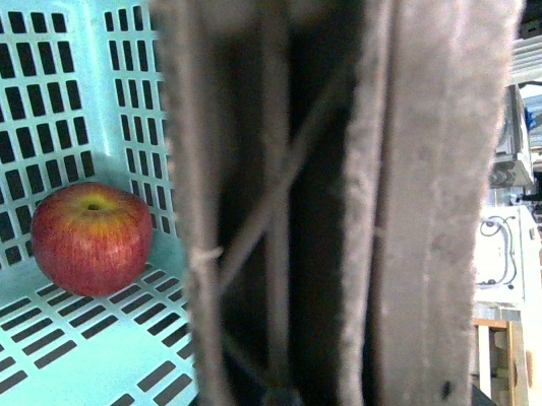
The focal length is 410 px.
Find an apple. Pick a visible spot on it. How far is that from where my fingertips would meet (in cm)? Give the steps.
Where the fingertips would meet: pixel (320, 284), depth: about 10.2 cm
Apple: pixel (92, 238), depth: about 25.5 cm
Forward = object depth - fingertip depth = 25.5 - 10.2 = 15.3 cm
Right of the fingertips: about -13.0 cm
Down from the fingertips: about 0.3 cm
Distance = sqrt(forward^2 + right^2 + down^2) = sqrt(15.3^2 + (-13.0)^2 + 0.3^2) = 20.1 cm
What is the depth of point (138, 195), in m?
0.307
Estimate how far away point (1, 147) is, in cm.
26.0
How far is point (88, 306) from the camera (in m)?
0.281
